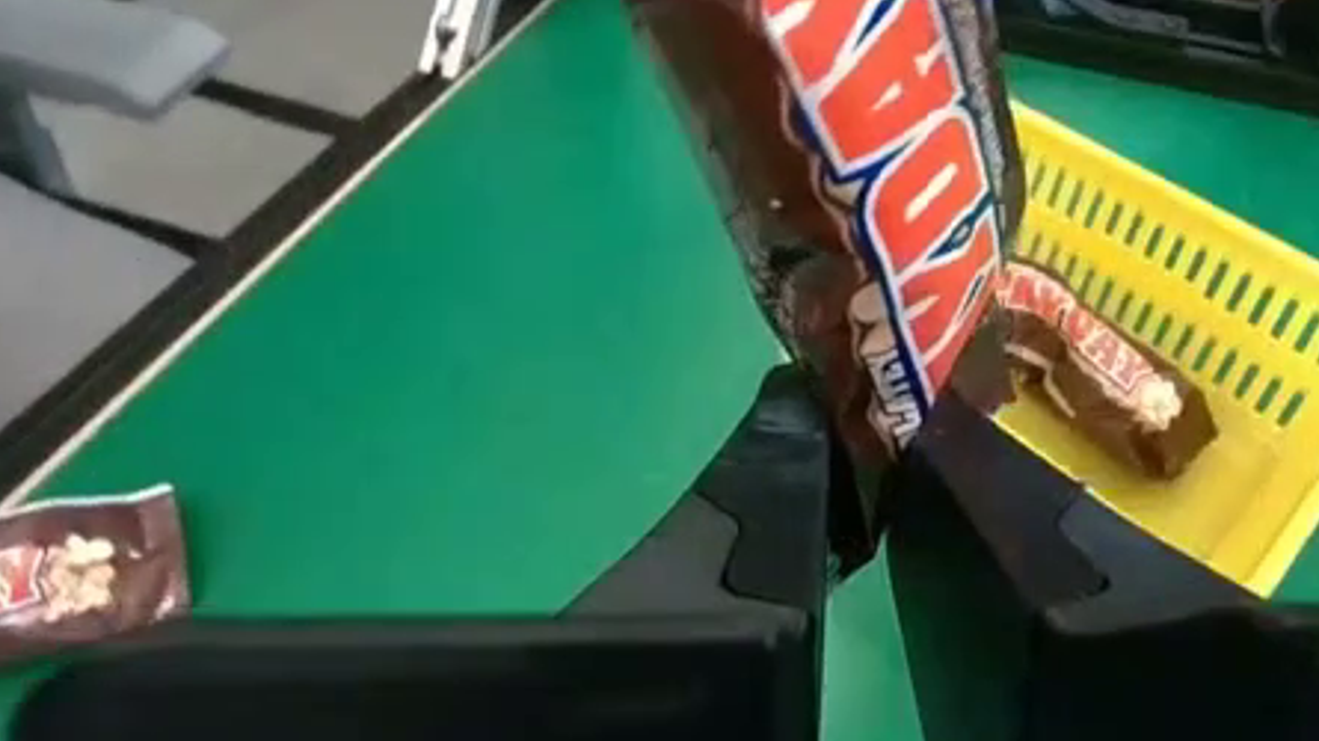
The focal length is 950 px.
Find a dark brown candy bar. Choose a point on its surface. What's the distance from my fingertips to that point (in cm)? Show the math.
Where the fingertips would meet: pixel (875, 422), depth: about 10.9 cm
Dark brown candy bar: pixel (1118, 386), depth: about 25.9 cm
Ahead = object depth - fingertip depth = 25.9 - 10.9 = 15.0 cm
Right of the fingertips: about 8.1 cm
Down from the fingertips: about 1.6 cm
Total distance = sqrt(ahead^2 + right^2 + down^2) = sqrt(15.0^2 + 8.1^2 + 1.6^2) = 17.1 cm
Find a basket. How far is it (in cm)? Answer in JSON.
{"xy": [1302, 351], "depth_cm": 25.9}
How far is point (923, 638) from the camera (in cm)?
8.3
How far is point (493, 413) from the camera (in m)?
0.290
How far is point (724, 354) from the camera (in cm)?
31.2
